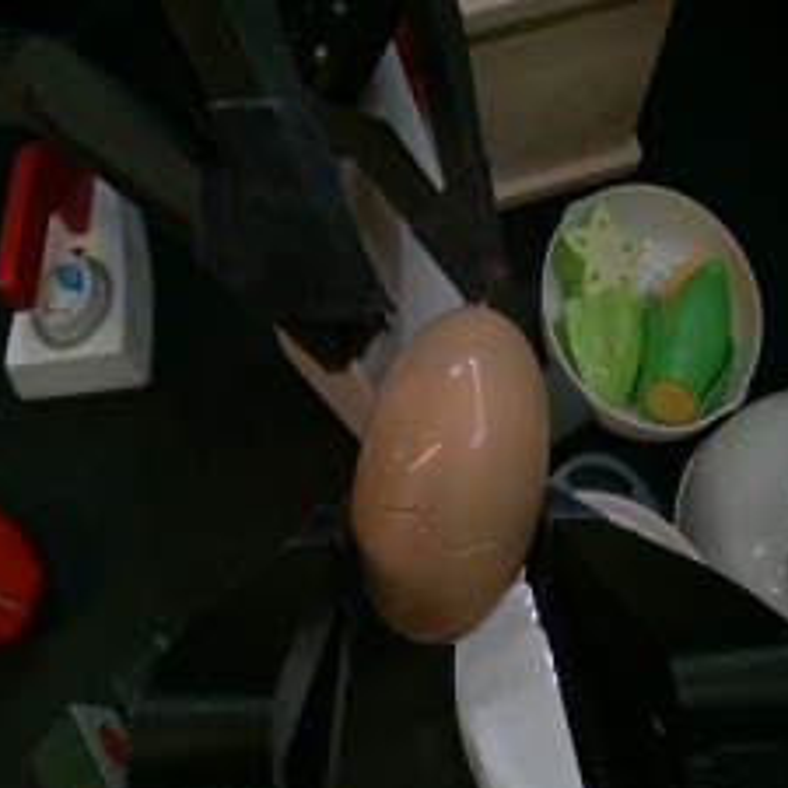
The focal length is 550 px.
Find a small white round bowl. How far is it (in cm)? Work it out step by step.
Location: (674, 229)
Edges: (544, 311), (761, 311)
Size in the image = 761 - 544 = 217 px
Real size ~ 11.0 cm
Depth = focal length * real size / size in the image = 550 * 11.0 / 217 = 27.9 cm
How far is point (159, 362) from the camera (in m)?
0.325
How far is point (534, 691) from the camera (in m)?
0.257
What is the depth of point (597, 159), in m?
0.336
